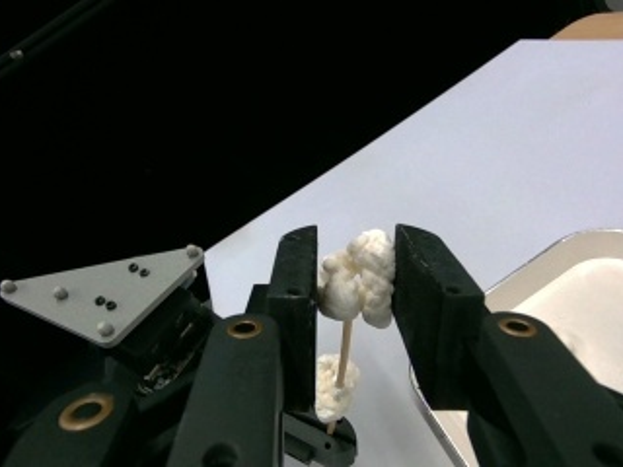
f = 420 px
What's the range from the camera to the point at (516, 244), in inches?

around 11.5 inches

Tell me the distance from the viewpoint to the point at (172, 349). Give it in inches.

around 8.8 inches

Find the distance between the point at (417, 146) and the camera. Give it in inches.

around 18.8 inches

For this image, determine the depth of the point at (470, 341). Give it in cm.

around 7.3 centimeters

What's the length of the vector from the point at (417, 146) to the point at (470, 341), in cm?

around 43.2 centimeters

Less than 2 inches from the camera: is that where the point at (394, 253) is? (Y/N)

N

